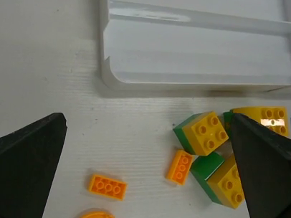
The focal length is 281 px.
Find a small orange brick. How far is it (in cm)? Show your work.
Pixel: (180, 165)
Opposite edges: (173, 182), (185, 152)
Span in pixels = sqrt((185 - 173)^2 + (182 - 152)^2) = 32 px
Real span: about 3.2 cm
Distance from the camera = focal length * real span / span in pixels = 281 * 3.2 / 32 = 28.1 cm
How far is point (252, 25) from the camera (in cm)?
34.3
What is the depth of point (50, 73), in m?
0.255
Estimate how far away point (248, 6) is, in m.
0.364
